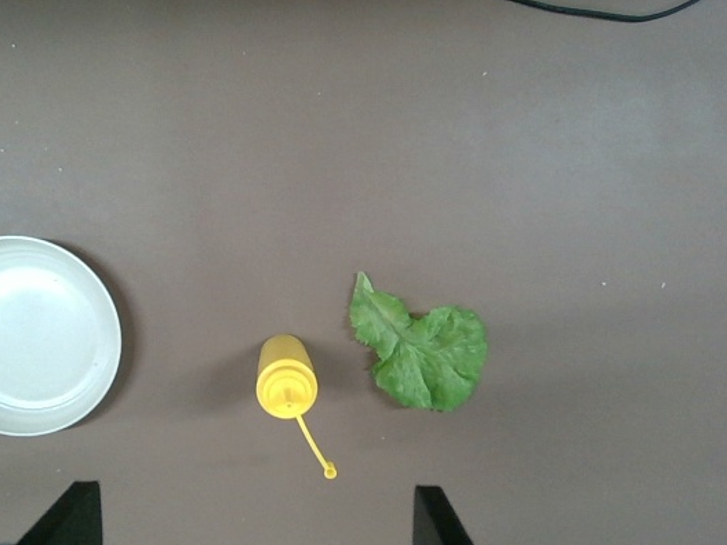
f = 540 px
After the yellow squeeze bottle near (286, 375) and the leaf trade places, the yellow squeeze bottle near (286, 375) ends up on which side of where it started in the image, right or left?
right
Scanning the image column by column from right to left, which do you reach first, the leaf or the yellow squeeze bottle near (286, 375)?
the leaf
